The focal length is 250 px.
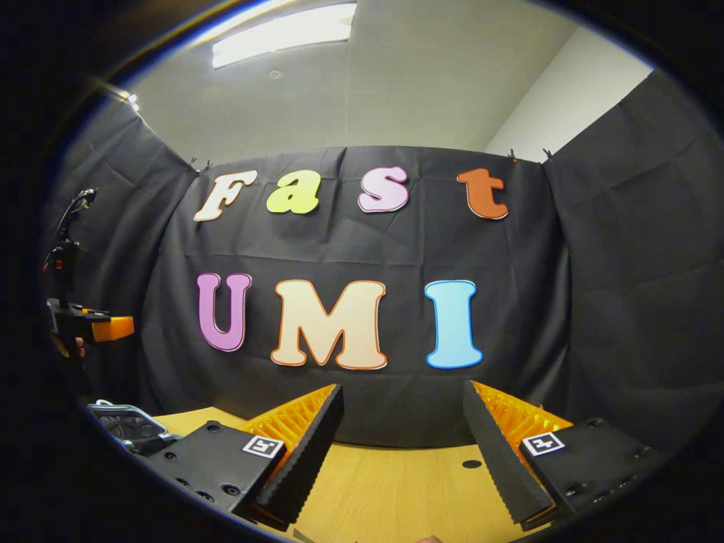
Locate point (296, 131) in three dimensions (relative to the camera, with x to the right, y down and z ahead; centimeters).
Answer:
(-72.2, -155.7, 196.2)

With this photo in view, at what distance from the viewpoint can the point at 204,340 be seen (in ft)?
2.416

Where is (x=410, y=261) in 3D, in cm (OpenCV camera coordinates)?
(15.8, -3.8, 77.4)

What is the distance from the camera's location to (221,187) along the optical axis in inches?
39.06

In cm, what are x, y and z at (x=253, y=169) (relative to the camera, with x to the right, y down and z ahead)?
(-56.7, -56.8, 101.7)

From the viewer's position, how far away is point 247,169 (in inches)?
40.29

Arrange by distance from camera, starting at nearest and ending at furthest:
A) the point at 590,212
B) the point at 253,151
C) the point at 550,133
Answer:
1. the point at 590,212
2. the point at 550,133
3. the point at 253,151

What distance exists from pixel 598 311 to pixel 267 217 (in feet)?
4.147

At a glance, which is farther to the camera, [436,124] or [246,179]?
[436,124]

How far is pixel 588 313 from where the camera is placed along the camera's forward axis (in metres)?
0.531

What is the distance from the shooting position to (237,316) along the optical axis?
0.733 metres

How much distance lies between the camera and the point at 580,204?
600 mm

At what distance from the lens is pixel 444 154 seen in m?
0.906

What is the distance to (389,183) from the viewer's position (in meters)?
0.885

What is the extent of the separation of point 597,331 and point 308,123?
263.0 cm

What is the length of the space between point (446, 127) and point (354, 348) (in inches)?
85.39

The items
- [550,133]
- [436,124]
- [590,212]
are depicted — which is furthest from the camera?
[436,124]

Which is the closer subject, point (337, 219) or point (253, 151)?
point (337, 219)

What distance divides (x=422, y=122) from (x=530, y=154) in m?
1.050

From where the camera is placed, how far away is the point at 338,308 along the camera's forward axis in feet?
2.419

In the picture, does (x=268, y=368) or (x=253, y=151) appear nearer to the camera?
(x=268, y=368)

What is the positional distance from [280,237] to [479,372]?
846 mm

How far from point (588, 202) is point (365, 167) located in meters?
0.912
